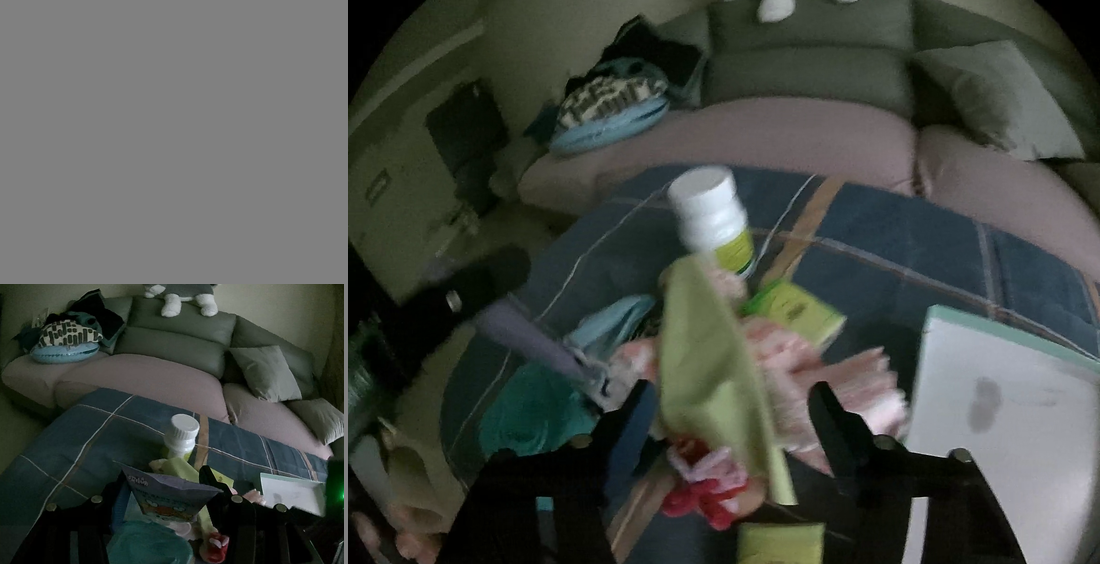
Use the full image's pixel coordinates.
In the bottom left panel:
By what amount is the grey sofa at <178, 344> deeper than the spot at <72, 447>? I need it in mm. Digits only.

649

By what amount is the spot at <37, 355> deeper than the limp pouch at <171, 491>? I need it in mm. Digits only.

458

By what amount is the spot at <292, 419> deeper than the spot at <192, 493>? I need it in mm. Digits only.

563

By what amount is the spot at <266, 326> deeper than the spot at <185, 518>? I need it in mm. Digits only.

816

How far does the camera sit from the spot at <116, 467>? I need it in mm. Digits only.

260

